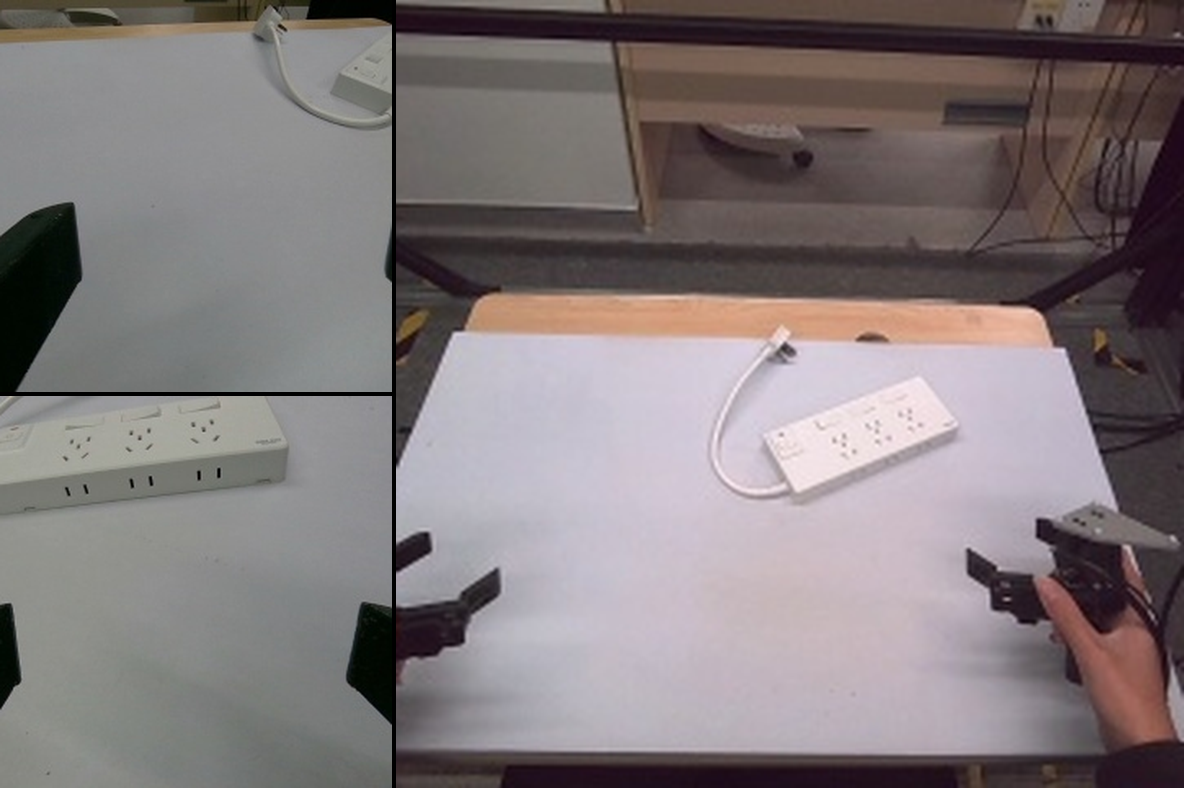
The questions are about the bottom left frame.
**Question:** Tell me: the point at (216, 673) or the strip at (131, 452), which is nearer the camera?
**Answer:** point at (216, 673)

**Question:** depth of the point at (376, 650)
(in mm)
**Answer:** 91

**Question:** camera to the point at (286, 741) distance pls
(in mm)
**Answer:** 134

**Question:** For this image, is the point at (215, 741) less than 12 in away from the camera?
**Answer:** yes

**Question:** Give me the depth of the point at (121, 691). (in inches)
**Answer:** 5.9

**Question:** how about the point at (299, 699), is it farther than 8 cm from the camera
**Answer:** yes

